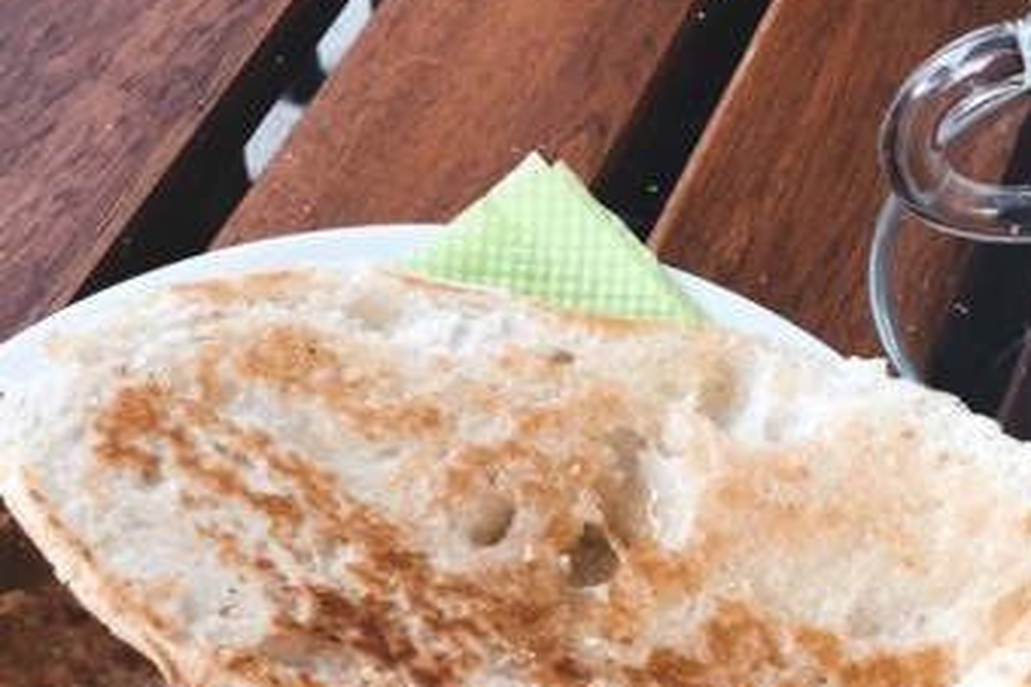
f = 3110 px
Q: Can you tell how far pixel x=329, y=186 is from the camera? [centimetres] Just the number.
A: 58.3
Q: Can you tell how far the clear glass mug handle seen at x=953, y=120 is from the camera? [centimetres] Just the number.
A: 57.1
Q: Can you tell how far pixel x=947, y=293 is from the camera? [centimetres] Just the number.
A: 58.4
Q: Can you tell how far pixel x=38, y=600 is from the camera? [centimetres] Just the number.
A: 49.6
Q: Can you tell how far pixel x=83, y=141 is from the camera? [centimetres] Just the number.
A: 58.8
